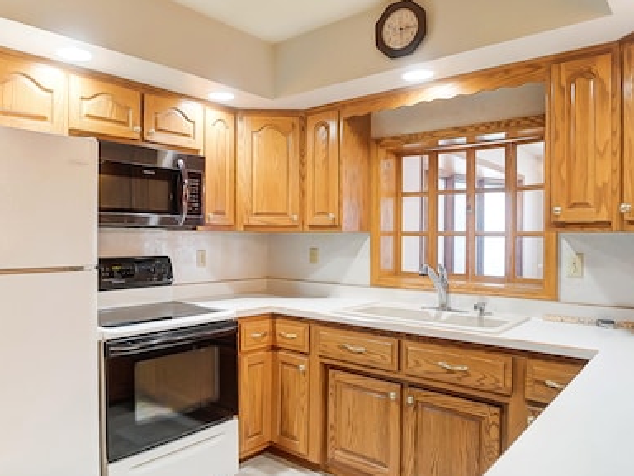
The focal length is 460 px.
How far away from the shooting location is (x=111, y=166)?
2.19 metres

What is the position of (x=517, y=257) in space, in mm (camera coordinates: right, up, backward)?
(1092, -108, -2744)

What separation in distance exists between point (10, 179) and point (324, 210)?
1.81m

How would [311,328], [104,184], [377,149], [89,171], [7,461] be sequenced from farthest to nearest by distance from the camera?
1. [377,149]
2. [311,328]
3. [104,184]
4. [89,171]
5. [7,461]

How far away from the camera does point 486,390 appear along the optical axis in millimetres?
2082

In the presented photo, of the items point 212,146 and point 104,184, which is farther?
point 212,146

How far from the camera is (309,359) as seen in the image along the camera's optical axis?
103 inches

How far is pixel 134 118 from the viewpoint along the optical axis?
7.75 feet

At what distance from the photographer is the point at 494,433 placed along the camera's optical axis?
2067mm

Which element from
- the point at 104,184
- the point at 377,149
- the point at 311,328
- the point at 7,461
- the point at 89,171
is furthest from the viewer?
the point at 377,149

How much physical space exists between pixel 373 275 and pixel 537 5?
1674 millimetres

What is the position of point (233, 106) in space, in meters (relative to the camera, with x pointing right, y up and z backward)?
(-0.54, 0.83, -2.91)

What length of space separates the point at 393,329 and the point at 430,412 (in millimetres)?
405

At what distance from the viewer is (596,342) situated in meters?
1.98

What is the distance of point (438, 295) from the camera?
2745 mm

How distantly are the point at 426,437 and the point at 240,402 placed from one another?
3.23 feet

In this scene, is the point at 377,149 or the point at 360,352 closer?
the point at 360,352

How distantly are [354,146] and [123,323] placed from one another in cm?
176

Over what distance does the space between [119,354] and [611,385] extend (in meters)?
1.75

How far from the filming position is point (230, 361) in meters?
2.44

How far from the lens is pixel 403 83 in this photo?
2.63 m

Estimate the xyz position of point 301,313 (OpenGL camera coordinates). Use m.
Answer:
(-0.10, -0.43, -2.63)
